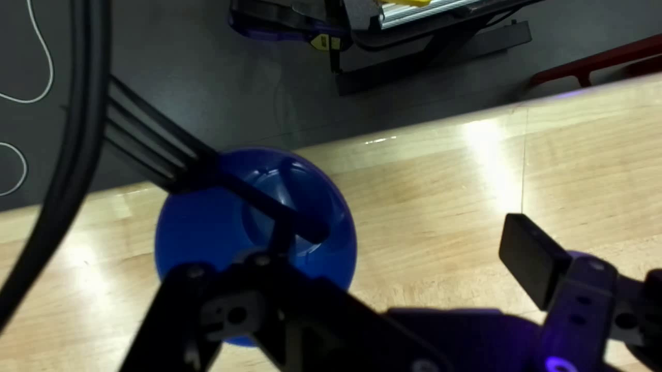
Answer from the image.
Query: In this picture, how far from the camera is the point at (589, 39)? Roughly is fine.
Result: 118 centimeters
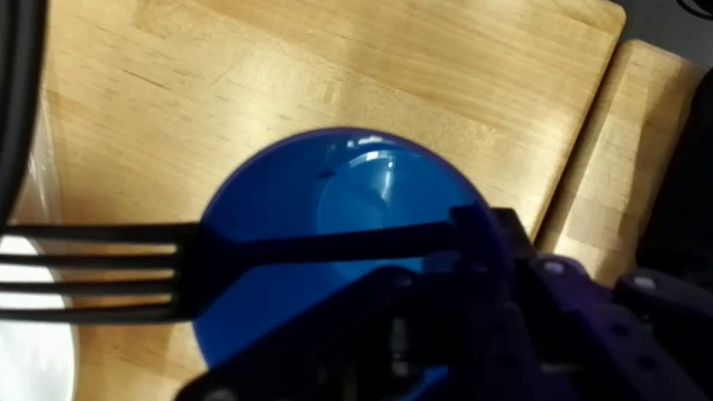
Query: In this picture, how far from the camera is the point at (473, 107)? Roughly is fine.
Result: 32 centimeters
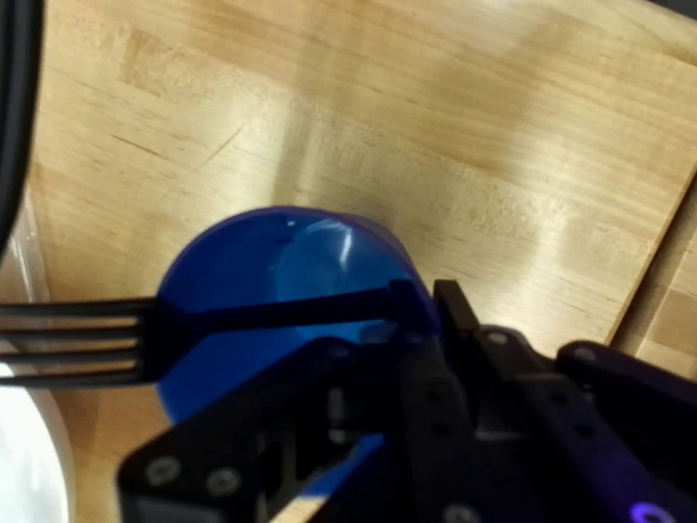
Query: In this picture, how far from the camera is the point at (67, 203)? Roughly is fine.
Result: 27 centimeters
